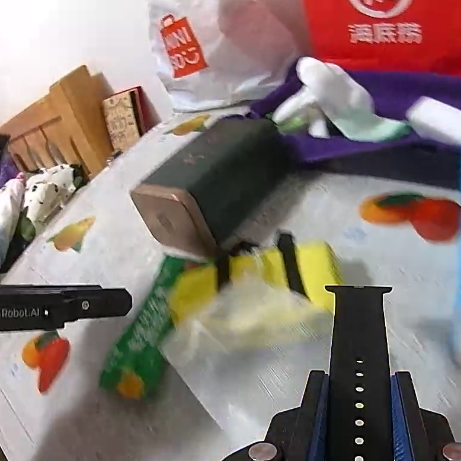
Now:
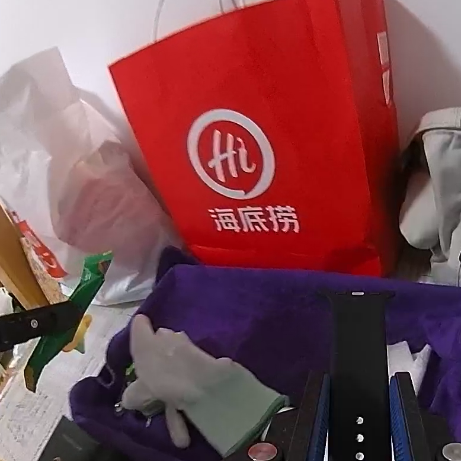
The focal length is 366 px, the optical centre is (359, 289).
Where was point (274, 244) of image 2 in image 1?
[397, 52]
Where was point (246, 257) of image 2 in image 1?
[370, 64]
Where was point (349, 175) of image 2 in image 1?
[460, 7]
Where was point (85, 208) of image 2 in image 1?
[243, 15]
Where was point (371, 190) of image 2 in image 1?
out of view
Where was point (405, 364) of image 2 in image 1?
out of view
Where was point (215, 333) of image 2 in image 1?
hidden
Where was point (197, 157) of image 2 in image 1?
out of view
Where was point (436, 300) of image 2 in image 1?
out of view
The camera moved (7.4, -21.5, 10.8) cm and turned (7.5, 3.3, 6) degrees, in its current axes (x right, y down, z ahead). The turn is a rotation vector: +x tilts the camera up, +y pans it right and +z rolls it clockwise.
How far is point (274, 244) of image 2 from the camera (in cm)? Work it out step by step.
Match in image 1: (397, 52)
Lens distortion: too large to triangulate
Depth ≈ 33.5 cm
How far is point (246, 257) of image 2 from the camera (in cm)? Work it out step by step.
Match in image 1: (370, 64)
Lens distortion: too large to triangulate
Depth ≈ 35.9 cm
